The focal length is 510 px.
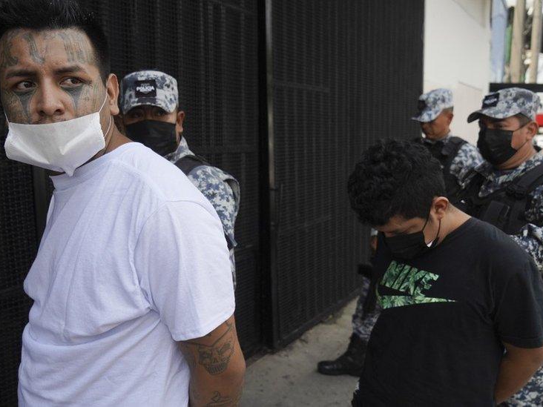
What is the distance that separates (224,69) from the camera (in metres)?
3.36

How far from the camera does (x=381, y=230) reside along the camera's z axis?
1610mm

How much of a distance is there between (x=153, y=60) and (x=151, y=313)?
6.85 ft

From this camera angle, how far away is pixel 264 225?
12.5 ft

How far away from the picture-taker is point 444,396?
1.56 m

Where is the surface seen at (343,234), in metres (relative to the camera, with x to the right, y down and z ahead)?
(0.71, 0.31, 5.03)

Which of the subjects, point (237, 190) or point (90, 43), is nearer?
point (90, 43)

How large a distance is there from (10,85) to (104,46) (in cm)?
24

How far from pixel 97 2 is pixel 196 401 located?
2.08m

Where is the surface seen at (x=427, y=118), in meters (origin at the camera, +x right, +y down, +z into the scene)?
(1.16, -0.63, 3.79)

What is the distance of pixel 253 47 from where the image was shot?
364 centimetres

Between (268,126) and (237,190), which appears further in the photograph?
(268,126)

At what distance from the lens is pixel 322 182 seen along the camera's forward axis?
179 inches

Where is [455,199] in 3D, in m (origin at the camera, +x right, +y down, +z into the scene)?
(0.99, -0.02, 2.76)

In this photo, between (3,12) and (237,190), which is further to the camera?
(237,190)

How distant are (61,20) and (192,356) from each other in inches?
31.2

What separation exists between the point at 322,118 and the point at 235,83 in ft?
3.93

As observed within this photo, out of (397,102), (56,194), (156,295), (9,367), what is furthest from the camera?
(397,102)

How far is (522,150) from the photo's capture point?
241cm

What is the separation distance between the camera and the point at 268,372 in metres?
3.71

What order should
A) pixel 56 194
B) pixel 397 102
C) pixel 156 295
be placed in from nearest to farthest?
pixel 156 295
pixel 56 194
pixel 397 102

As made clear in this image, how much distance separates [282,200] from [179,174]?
9.32 feet

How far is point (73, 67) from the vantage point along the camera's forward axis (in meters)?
1.11
